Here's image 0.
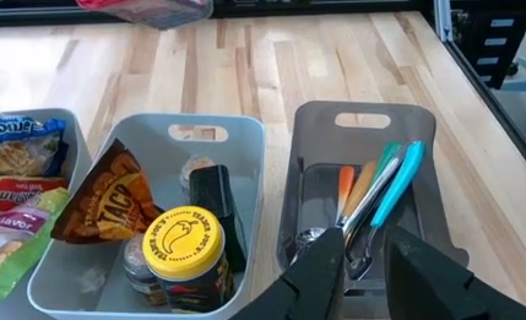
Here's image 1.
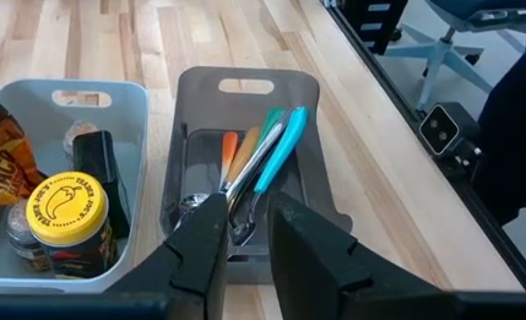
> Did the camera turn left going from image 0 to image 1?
no
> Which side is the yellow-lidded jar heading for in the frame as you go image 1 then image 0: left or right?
right
